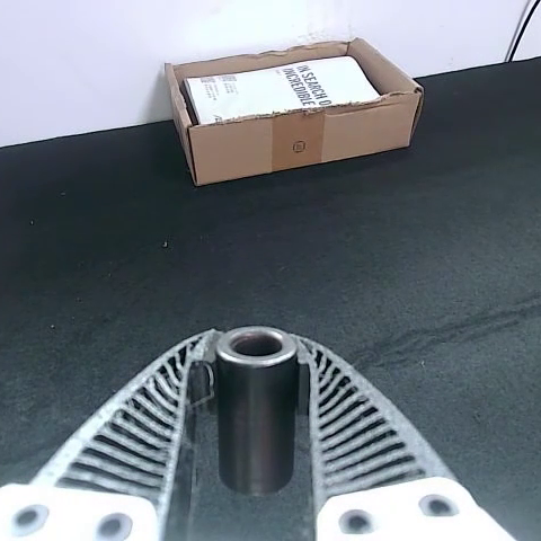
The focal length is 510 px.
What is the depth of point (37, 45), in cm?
38.6
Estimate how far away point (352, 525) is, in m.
0.073
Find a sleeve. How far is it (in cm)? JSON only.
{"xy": [255, 428], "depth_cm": 11.8}
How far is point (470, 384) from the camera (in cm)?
26.8
